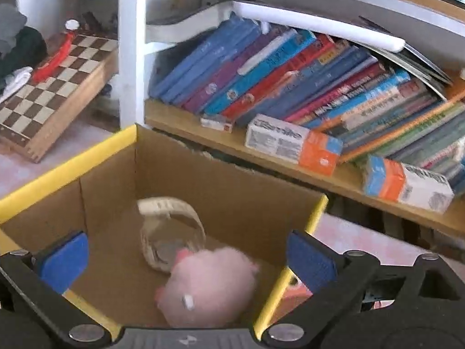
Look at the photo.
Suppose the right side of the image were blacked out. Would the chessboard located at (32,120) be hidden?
No.
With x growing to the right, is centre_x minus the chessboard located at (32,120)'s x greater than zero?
Yes.
